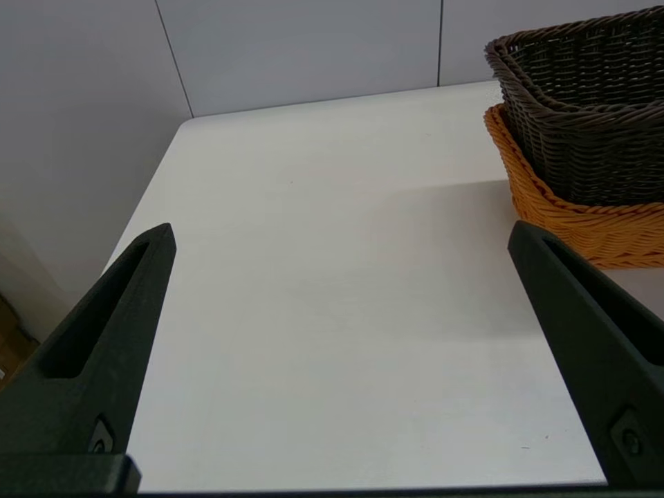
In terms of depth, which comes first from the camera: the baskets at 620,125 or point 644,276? baskets at 620,125
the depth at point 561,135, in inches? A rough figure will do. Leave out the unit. 12
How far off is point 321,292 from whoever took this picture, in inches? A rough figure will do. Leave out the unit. 16
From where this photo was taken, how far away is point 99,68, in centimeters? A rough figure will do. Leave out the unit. 68
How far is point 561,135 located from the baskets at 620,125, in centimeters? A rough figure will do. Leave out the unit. 3
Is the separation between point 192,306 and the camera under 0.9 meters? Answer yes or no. yes
